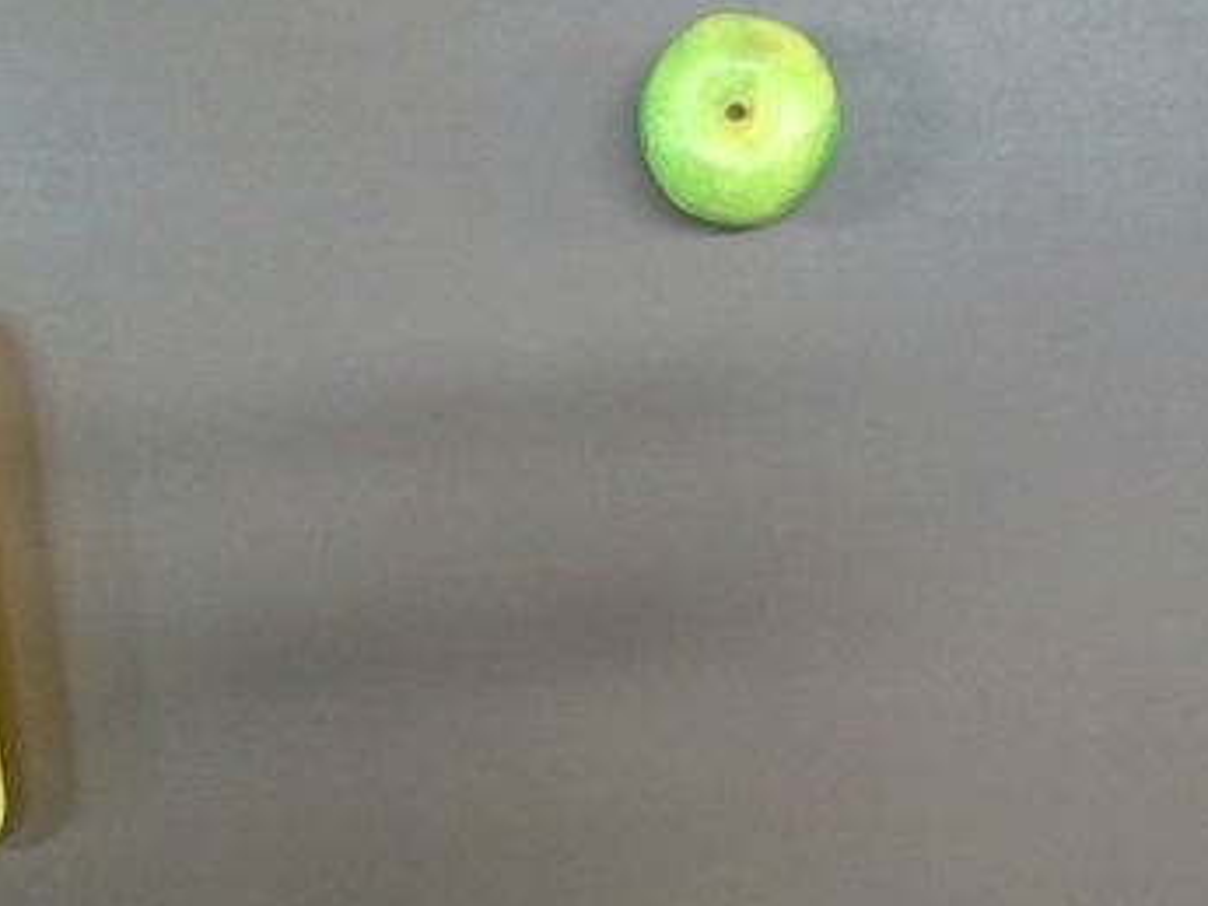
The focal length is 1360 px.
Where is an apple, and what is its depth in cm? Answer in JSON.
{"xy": [737, 99], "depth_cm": 51.0}
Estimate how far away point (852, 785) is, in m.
0.636
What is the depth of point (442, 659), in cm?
62.8
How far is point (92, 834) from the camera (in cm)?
65.0
